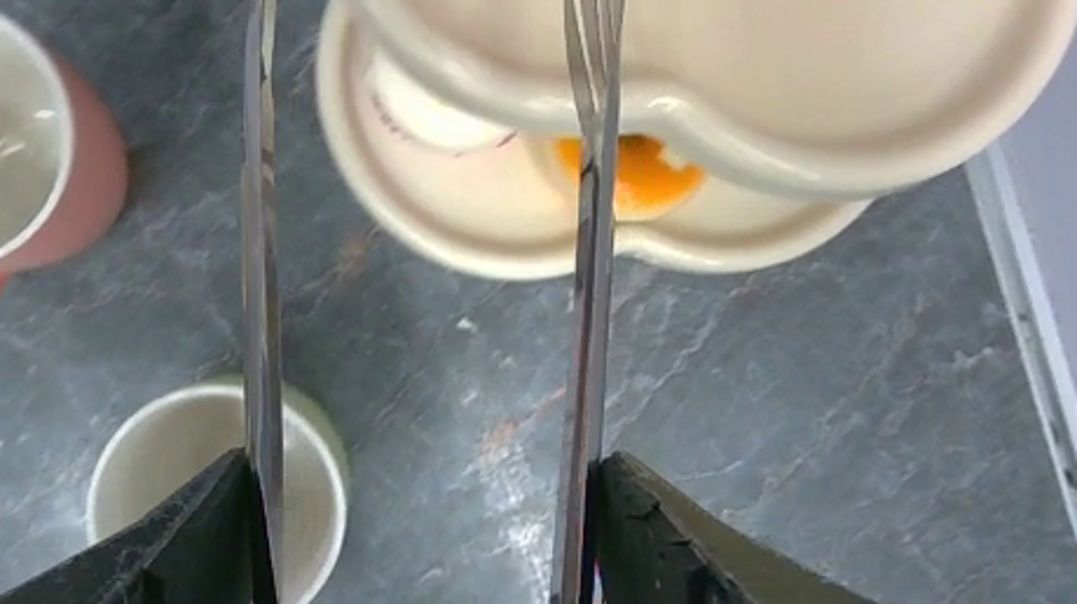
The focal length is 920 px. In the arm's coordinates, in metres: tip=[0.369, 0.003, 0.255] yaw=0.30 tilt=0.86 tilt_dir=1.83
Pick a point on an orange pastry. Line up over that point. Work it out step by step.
Orange pastry: at (654, 179)
Spot straight below the gripper: (398, 392)
Offset right in the image ≈ 0.099 m
Offset up in the image ≈ 0.084 m
Image right, in the arm's axes = (cos(yaw), sin(yaw)) = (cos(0.30), sin(0.30)) = (0.955, 0.296)
Image up, in the arm's axes = (-sin(yaw), cos(yaw)) = (-0.296, 0.955)
Move = offset right · image right + offset up · image up = 0.099 · (0.955, 0.296) + 0.084 · (-0.296, 0.955) = (0.070, 0.110) m
New position = tip + move = (0.369, 0.003) + (0.070, 0.110) = (0.439, 0.113) m
Length of the move = √(0.070² + 0.110²) = 0.130 m
Lined up already (within 0.02 m)? 0.130 ≥ 0.02, so no
